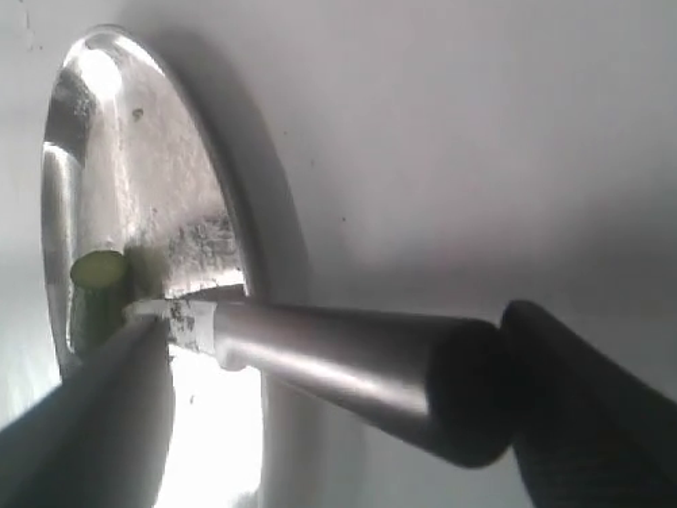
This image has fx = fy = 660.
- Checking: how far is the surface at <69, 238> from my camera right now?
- Around 406 mm.
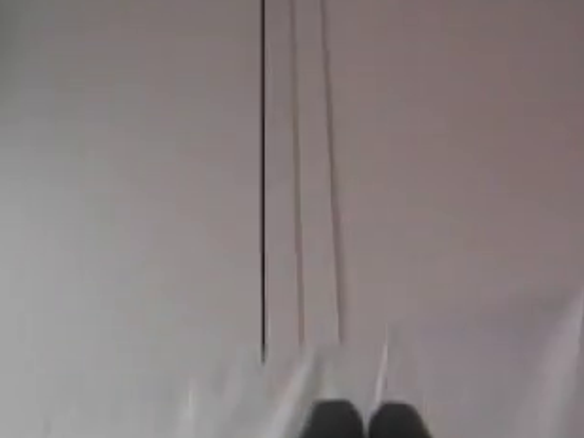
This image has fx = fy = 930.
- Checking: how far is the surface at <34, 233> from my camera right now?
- Around 1433 mm.
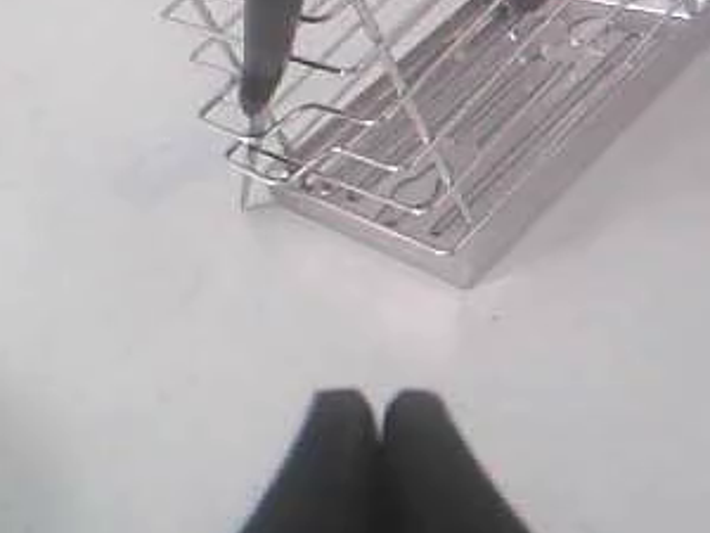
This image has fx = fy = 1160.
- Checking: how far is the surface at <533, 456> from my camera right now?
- Around 334 mm.
